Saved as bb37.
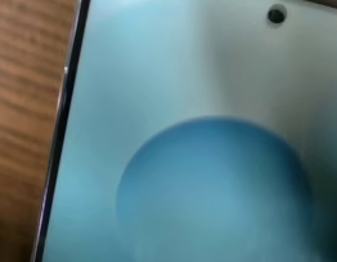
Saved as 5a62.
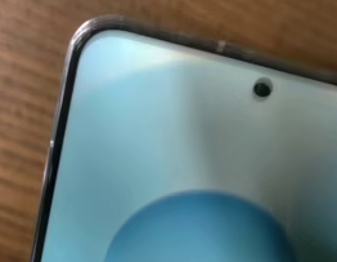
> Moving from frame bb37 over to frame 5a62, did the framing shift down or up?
Up.
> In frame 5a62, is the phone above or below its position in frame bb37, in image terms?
Below.
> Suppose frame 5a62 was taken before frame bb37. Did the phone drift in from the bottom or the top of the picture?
The bottom.
